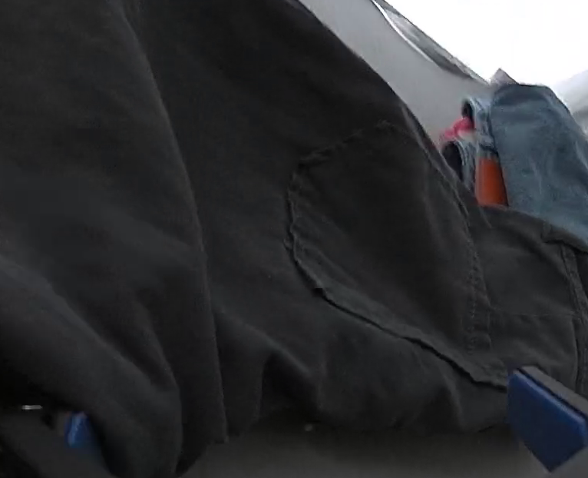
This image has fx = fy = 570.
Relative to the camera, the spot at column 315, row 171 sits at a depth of 29 cm.
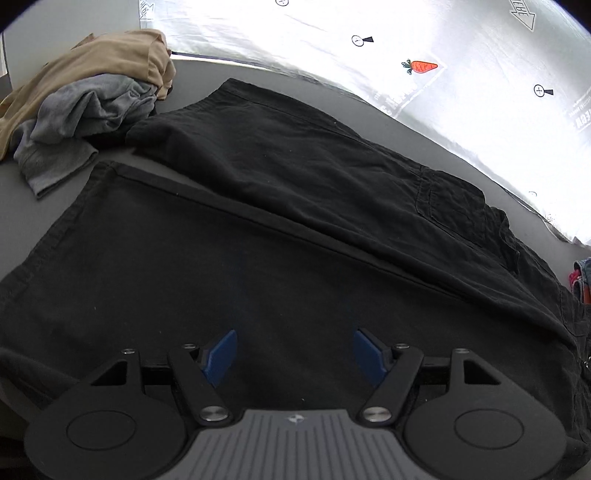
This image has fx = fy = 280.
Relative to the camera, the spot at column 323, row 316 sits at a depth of 22 cm.
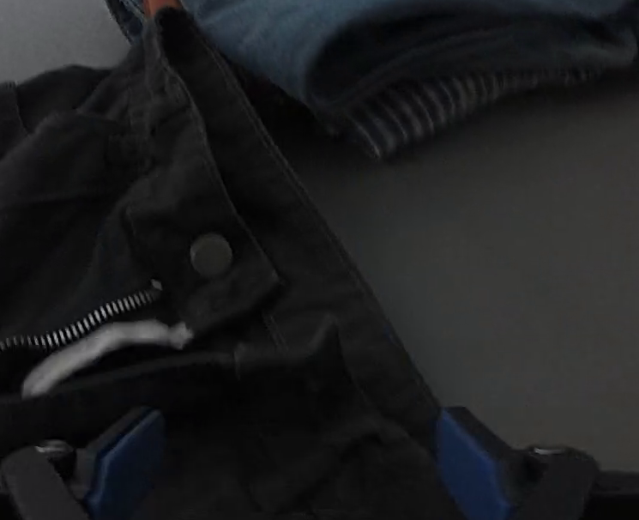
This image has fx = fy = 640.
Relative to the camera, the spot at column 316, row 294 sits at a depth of 25 cm.
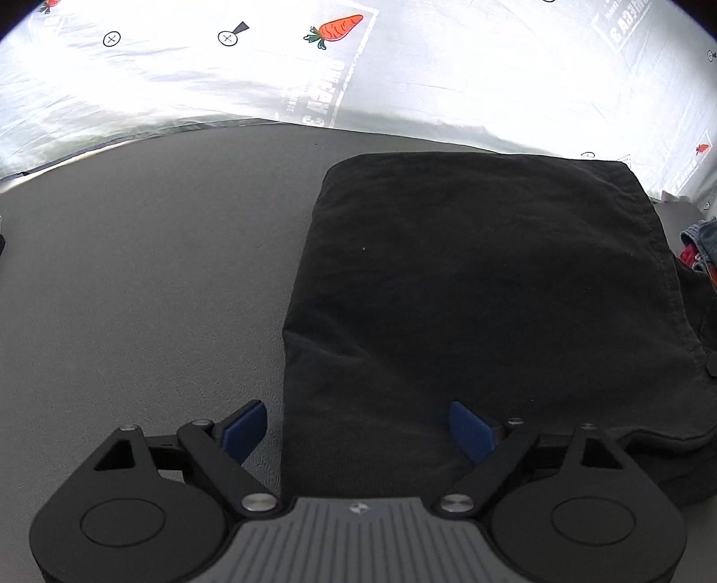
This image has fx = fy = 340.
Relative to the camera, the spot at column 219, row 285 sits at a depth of 23 cm.
